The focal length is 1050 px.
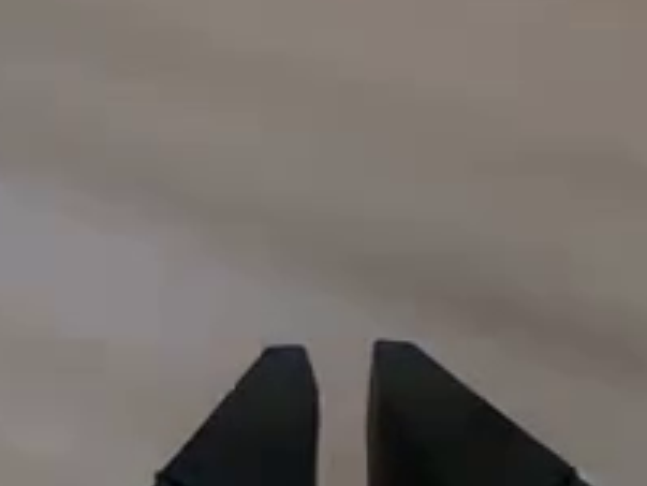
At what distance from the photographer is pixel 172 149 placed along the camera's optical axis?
0.625 feet

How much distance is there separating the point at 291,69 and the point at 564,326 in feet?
0.212

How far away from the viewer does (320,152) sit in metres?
0.187

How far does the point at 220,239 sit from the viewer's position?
0.188 metres

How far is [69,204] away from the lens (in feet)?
0.632

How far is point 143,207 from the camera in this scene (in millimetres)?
190

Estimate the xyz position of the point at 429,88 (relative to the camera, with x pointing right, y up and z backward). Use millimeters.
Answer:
(18, 27, -184)

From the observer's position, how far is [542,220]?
0.180m

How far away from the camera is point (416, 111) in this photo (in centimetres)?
18.5

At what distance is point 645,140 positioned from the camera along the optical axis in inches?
7.03

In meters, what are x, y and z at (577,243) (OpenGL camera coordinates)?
(0.041, 0.000, -0.179)

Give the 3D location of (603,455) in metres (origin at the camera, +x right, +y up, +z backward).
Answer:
(0.045, -0.034, -0.176)

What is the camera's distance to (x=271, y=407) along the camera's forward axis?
0.284ft

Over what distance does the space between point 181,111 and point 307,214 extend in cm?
3.0
